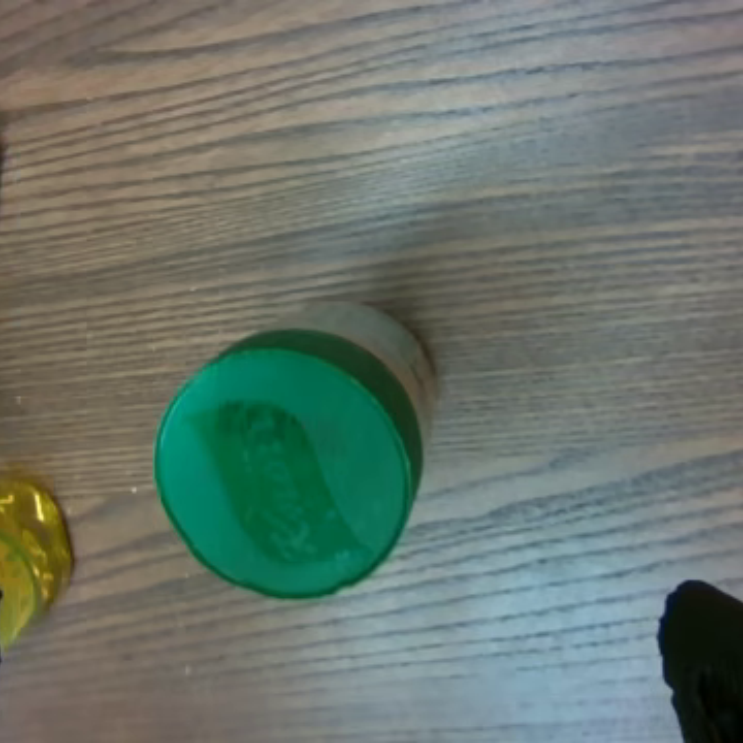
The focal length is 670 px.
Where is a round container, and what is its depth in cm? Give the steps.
Location: (294, 432)
Edges: (172, 403), (417, 484)
Size in pixels = √((417 − 172)² + (484 − 403)²) = 258 px
True size ≈ 6.2 cm
Distance = focal length × true size / size in pixels = 670 × 6.2 / 258 = 16.1 cm
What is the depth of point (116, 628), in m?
0.287
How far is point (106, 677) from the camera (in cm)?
29.4
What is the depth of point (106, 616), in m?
0.286
